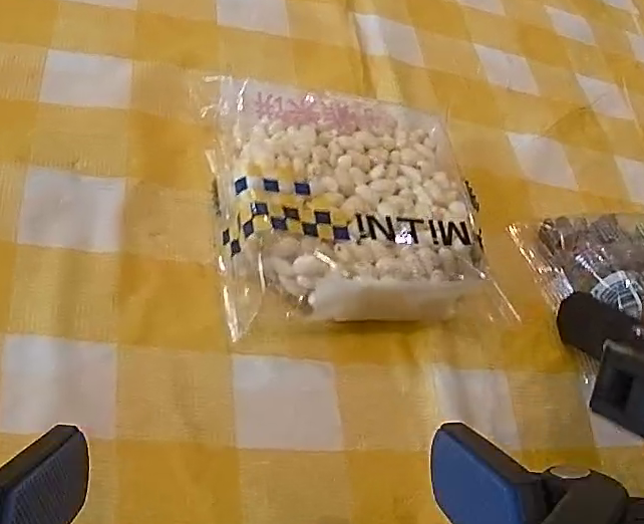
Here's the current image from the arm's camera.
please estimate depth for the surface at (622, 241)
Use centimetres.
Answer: Around 27.5 cm.
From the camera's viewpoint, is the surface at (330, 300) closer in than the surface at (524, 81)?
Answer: Yes.
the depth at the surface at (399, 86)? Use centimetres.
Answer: Around 31.0 cm.
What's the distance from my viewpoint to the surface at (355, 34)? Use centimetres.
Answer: Around 32.0 cm.
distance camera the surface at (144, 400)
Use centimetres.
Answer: Around 19.9 cm.
